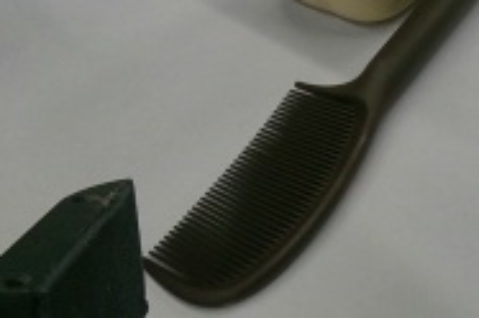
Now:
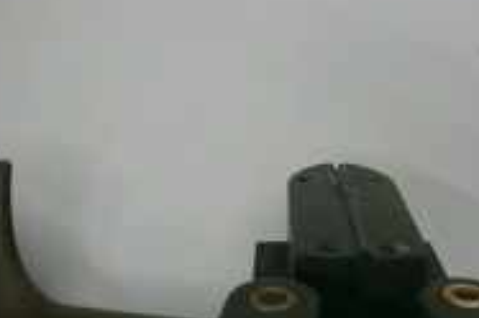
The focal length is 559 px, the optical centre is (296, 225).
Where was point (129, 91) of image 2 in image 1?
out of view
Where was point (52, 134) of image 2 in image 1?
out of view
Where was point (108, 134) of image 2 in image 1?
out of view
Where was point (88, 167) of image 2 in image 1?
out of view
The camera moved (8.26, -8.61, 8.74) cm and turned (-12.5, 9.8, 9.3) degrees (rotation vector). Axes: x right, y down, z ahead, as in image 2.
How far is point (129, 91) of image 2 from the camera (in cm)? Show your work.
In image 1: out of view, so can't triangulate
Estimated depth ≈ 13.4 cm
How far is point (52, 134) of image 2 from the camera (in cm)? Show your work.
In image 1: out of view, so can't triangulate
Estimated depth ≈ 13.2 cm
